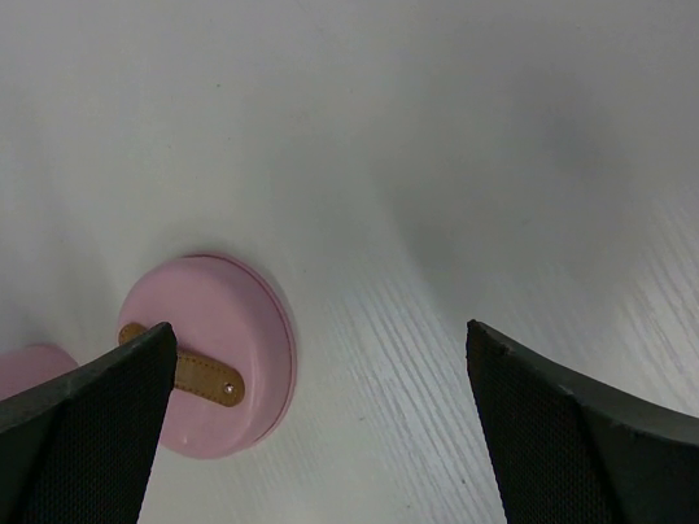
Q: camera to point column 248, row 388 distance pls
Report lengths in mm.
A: 237
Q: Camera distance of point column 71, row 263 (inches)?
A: 12.4
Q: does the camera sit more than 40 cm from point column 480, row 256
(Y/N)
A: N
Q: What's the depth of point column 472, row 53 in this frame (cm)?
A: 21.0
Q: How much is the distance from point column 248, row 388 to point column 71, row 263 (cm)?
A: 16.2
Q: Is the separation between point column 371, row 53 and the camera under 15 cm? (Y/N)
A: N
